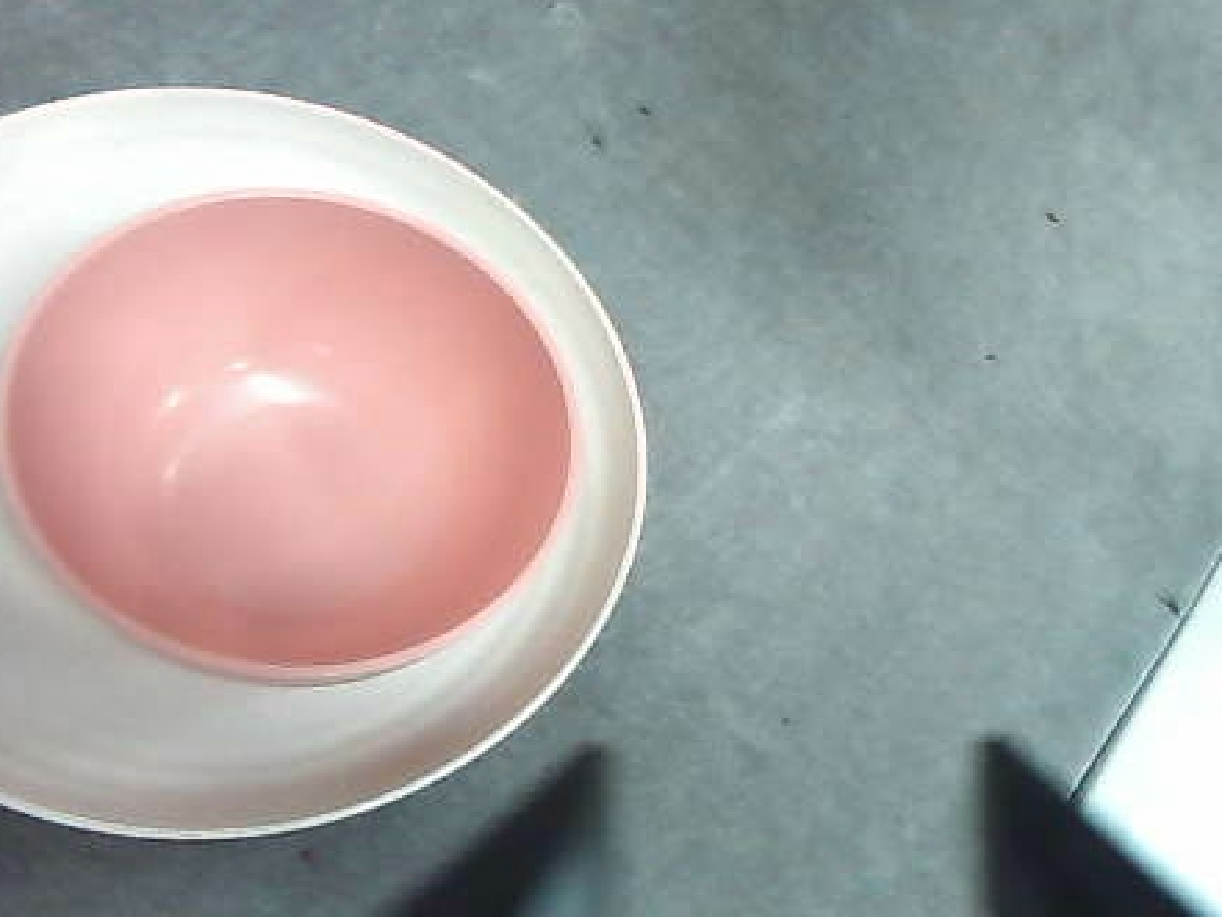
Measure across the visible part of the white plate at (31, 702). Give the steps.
Actual size ≈ 16.3 cm
Opposite edges: (268, 98), (268, 829)
Size in the image = 829 − 98 = 731 px
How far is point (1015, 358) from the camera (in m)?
0.456
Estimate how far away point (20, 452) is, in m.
0.259
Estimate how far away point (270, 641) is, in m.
0.300
